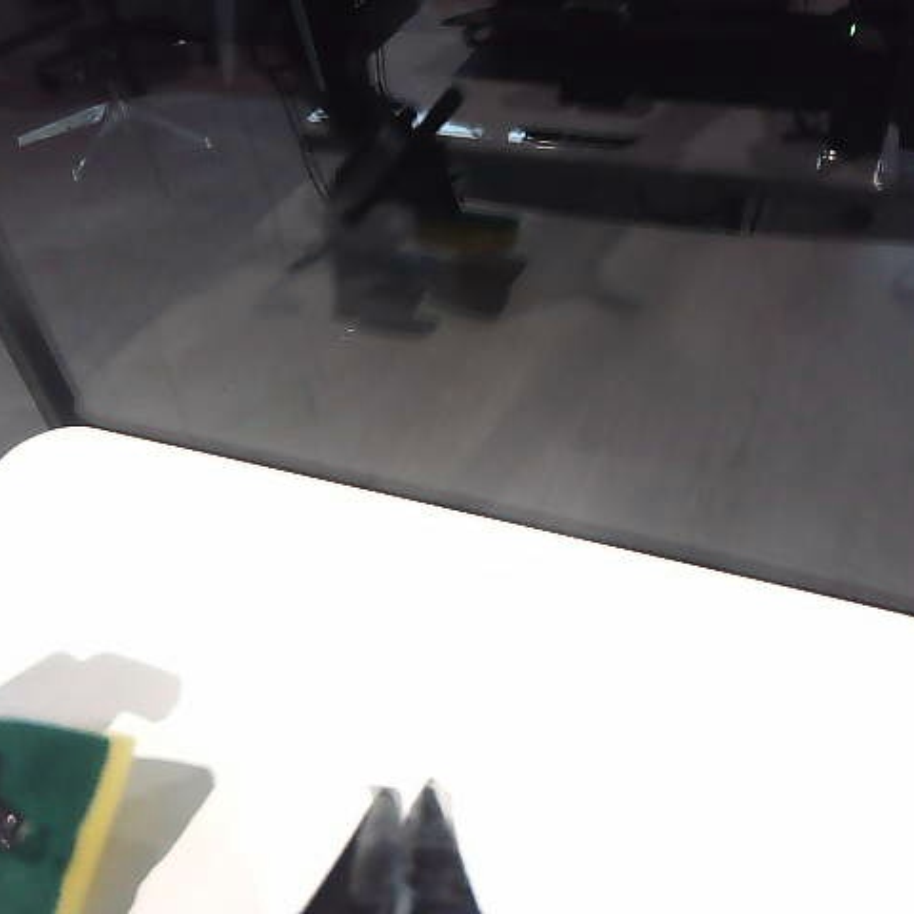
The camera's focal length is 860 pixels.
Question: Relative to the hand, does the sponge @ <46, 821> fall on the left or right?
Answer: left

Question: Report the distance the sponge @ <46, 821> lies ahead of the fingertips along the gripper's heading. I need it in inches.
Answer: about 7.7 inches

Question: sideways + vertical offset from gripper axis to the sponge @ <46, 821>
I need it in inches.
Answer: left 8.2 inches; down 11.2 inches

